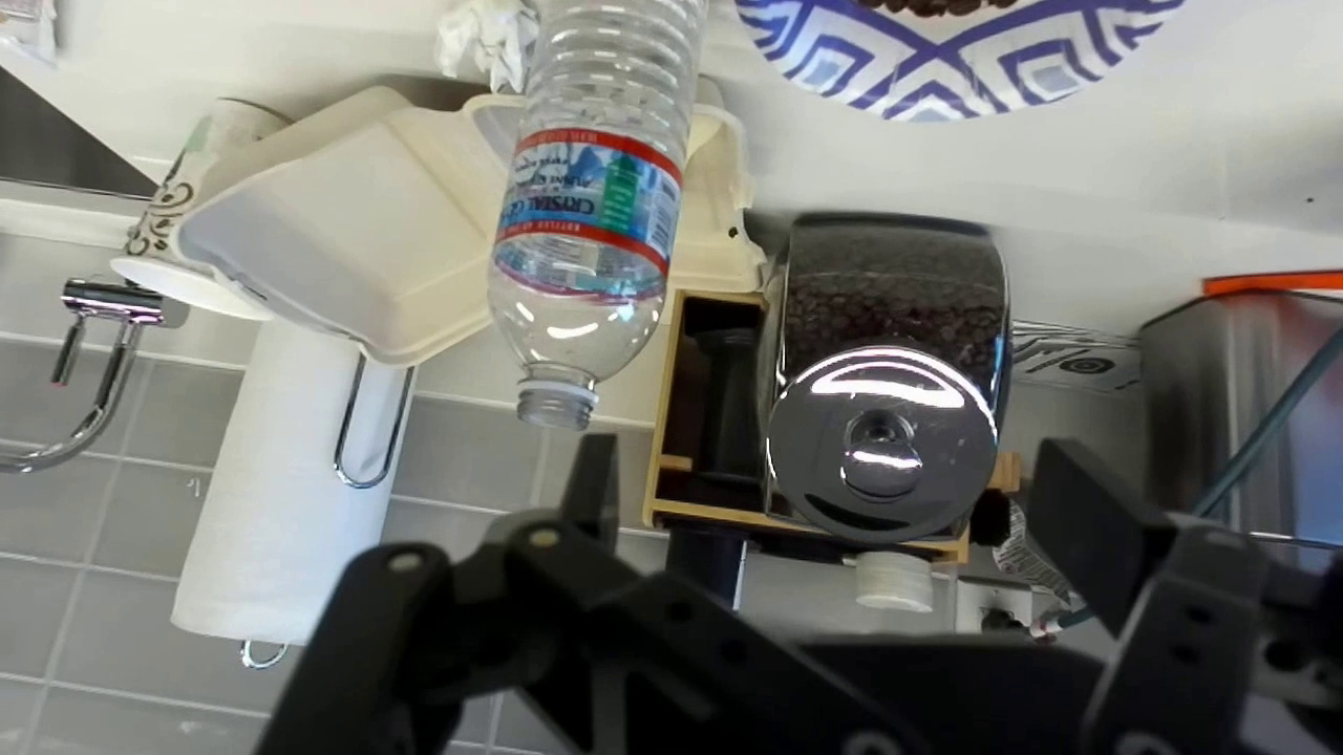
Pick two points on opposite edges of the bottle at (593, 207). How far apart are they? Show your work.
True size ~ 6.1 cm
Edges: (506, 192), (678, 222)
Apparent size = sqrt((678 - 506)**2 + (222 - 192)**2) = 175 px
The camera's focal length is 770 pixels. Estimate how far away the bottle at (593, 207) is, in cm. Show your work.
Distance = focal length * true size / apparent size = 770 * 6.1 / 175 = 26.8 cm
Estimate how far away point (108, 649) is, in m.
0.695
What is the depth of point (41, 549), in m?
0.716
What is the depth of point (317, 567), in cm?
55.6
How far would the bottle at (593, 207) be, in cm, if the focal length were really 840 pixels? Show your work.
Distance = focal length * true size / apparent size = 840 * 6.1 / 175 = 29.3 cm
